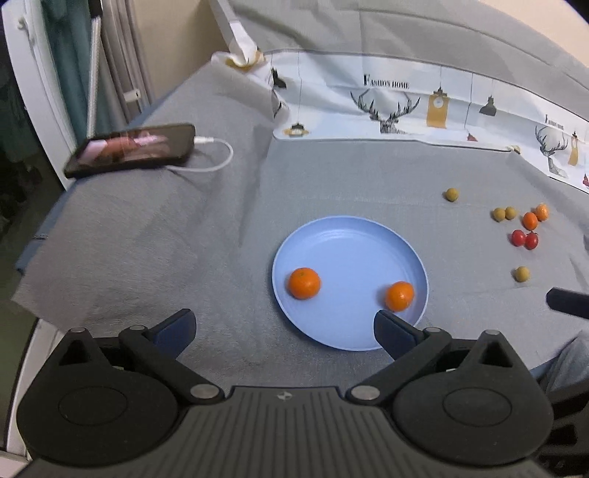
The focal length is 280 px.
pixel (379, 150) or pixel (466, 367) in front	Pixel (466, 367).
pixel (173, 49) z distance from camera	28 in.
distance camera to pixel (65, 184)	30 in.
